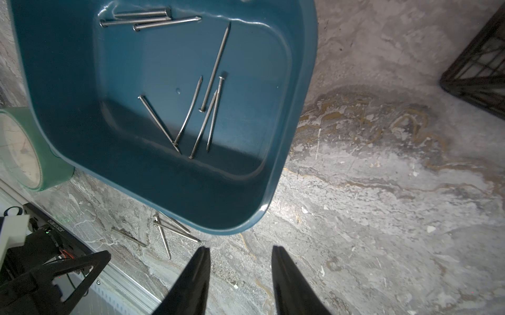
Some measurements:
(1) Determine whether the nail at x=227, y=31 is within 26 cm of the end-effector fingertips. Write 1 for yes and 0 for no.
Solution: 1
